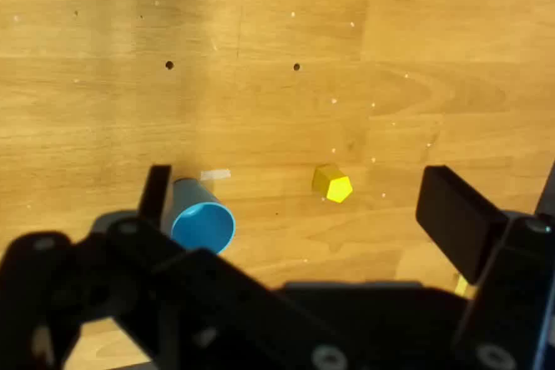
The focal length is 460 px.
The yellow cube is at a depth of 62.7 cm.
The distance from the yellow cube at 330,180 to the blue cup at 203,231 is 18.8 cm.
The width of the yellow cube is 5.9 cm.
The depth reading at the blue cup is 59.0 cm.
